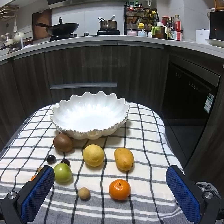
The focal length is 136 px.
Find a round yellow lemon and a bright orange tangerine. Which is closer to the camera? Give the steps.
Round yellow lemon: at (93, 155), depth ~ 32.5 cm
Bright orange tangerine: at (119, 189), depth ~ 25.8 cm
Compare the depths: 25.8 < 32.5
Closer: bright orange tangerine
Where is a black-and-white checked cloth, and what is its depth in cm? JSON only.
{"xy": [143, 142], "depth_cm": 42.5}
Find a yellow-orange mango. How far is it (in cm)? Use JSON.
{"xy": [124, 159], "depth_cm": 32.9}
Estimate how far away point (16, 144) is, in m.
0.411
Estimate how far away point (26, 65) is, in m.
0.947
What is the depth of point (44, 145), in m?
0.418
